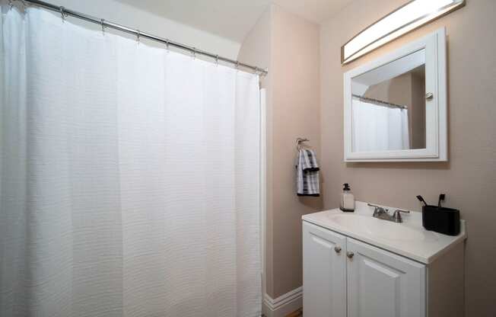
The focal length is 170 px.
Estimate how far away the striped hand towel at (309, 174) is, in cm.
124.4
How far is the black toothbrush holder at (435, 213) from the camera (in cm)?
80.5
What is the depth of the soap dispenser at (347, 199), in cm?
118.2
